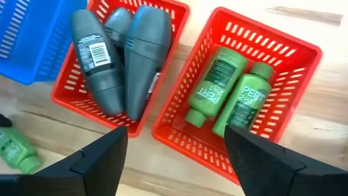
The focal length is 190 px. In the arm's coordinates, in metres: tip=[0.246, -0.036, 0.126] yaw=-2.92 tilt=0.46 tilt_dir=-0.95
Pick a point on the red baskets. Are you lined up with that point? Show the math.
Red baskets: at (280, 48)
Spot straight below the gripper: (190, 124)
Error right in the picture ≈ 0.100 m
Error up in the picture ≈ 0.085 m
Picture right, in the arm's axes = (cos(yaw), sin(yaw)) = (cos(-2.92), sin(-2.92)) = (-0.976, -0.220)
Picture up, in the arm's axes = (-sin(yaw), cos(yaw)) = (0.220, -0.976)
Move = error right · picture right + error up · picture up = 0.100 · (-0.976, -0.220) + 0.085 · (0.220, -0.976) = (-0.079, -0.105) m
New position = tip + move = (0.246, -0.036) + (-0.079, -0.105) = (0.167, -0.141) m
Length of the move = √((-0.079)² + (-0.105)²) = 0.131 m
Lined up (within 0.02 m)? 0.131 ≥ 0.02, so no
